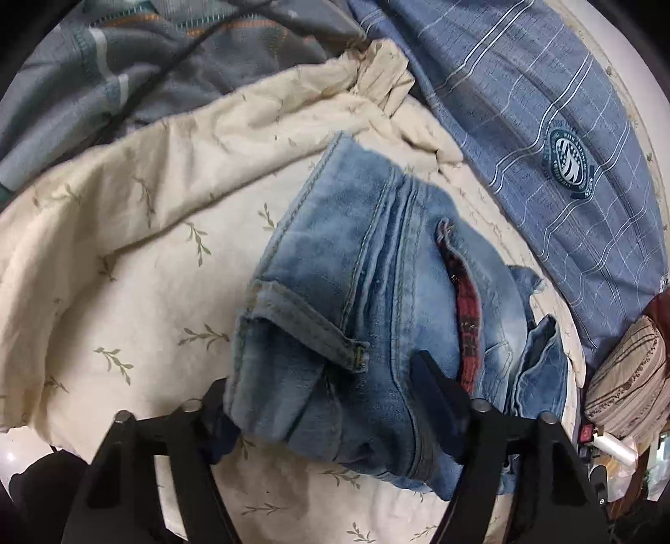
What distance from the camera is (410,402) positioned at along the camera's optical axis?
97mm

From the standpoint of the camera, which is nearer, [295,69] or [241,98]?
[241,98]

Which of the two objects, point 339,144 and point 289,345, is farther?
point 339,144

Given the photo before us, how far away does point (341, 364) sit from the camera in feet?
0.30

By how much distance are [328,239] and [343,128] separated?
0.17 meters

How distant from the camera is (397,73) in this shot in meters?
0.23

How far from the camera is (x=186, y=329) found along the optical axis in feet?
0.36

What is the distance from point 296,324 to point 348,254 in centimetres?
4.4

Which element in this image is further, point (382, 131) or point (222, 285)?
point (382, 131)

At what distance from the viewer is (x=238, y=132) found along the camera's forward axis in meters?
0.15

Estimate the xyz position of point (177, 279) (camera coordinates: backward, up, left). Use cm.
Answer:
(-11.5, 0.4, 8.0)

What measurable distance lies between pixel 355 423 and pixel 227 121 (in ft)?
0.65

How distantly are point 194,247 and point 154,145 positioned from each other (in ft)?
0.20

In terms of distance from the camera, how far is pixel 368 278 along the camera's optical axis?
11.4 centimetres

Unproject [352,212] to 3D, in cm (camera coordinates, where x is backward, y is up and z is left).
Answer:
(-12.1, 3.6, -0.9)

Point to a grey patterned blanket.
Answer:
[126,63]

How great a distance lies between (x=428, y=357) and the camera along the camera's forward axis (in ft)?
0.33

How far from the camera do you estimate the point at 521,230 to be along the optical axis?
330 millimetres
